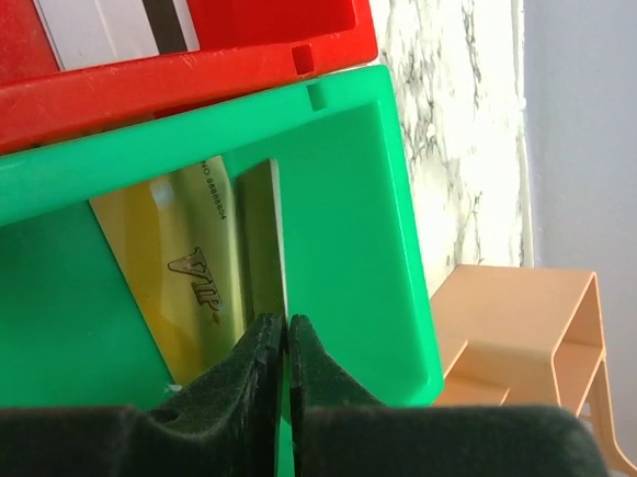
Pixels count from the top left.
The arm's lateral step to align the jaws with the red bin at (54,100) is 3.8 centimetres to the left.
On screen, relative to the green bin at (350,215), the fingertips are lower.
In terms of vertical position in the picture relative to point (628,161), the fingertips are further down.
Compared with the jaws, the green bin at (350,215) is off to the right.
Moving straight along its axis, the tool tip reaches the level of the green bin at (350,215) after 3.7 centimetres.
